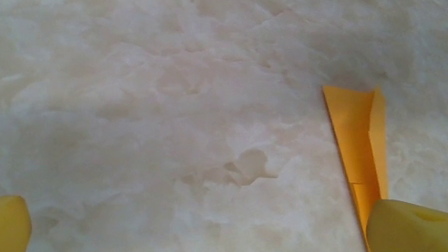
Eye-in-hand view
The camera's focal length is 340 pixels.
Is the paper seen at (357, 113) inside 590 mm of the manipulator's finger tips? (yes/no) -> Yes.
